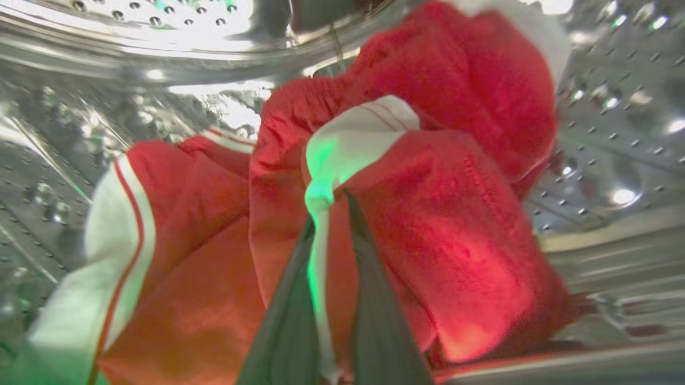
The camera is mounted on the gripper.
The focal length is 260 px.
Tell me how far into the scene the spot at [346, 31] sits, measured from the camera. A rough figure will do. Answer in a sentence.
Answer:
From the viewpoint of this photo, the spot at [346, 31] is 0.26 metres away.
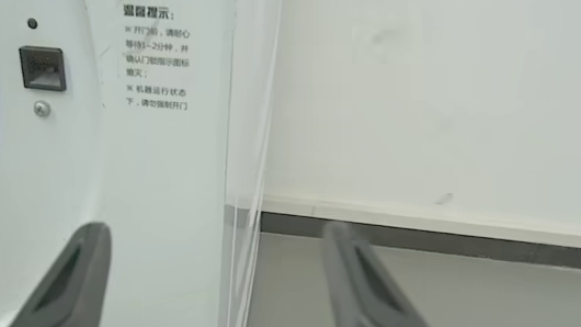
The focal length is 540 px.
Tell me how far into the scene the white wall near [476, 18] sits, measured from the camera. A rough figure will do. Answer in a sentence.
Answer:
From the viewpoint of this photo, the white wall near [476, 18] is 0.84 metres away.
